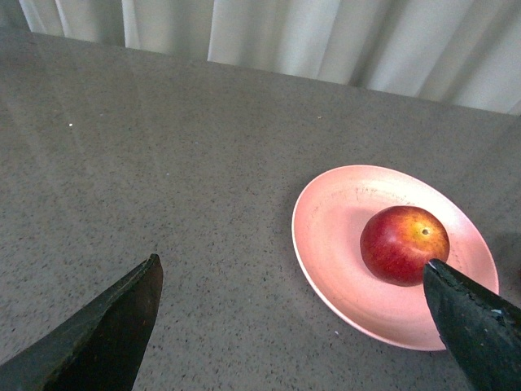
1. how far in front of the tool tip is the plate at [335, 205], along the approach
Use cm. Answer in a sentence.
Along the gripper's pointing direction, the plate lies ahead of the fingertips by 26.4 cm.
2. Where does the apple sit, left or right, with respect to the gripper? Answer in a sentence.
From the hand's current position, the apple is to the right.
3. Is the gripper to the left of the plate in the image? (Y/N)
Y.
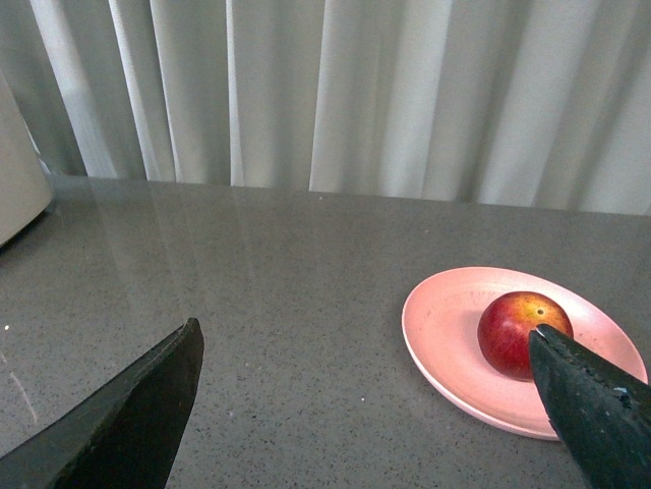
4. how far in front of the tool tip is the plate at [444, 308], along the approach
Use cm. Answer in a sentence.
Along the gripper's pointing direction, the plate lies ahead of the fingertips by 29.6 cm.
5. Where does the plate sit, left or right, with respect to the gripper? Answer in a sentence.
From the hand's current position, the plate is to the right.
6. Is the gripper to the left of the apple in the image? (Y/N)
Y.
